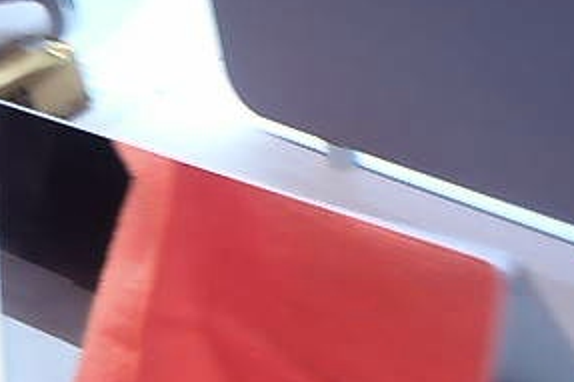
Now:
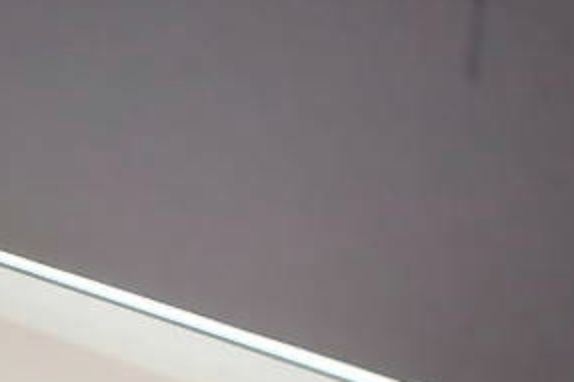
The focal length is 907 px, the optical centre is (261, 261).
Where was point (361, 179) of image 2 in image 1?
out of view
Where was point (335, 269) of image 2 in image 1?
out of view
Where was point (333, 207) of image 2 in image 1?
out of view
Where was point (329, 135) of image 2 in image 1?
out of view
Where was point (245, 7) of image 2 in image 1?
out of view
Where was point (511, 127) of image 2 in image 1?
out of view
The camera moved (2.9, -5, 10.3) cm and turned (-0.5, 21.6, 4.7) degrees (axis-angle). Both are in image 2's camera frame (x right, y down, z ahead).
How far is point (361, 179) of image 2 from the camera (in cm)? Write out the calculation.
Same point in image 1: out of view, so can't triangulate
Depth: about 35.4 cm
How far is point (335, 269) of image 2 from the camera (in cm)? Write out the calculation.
Same point in image 1: out of view, so can't triangulate
Depth: about 39.0 cm
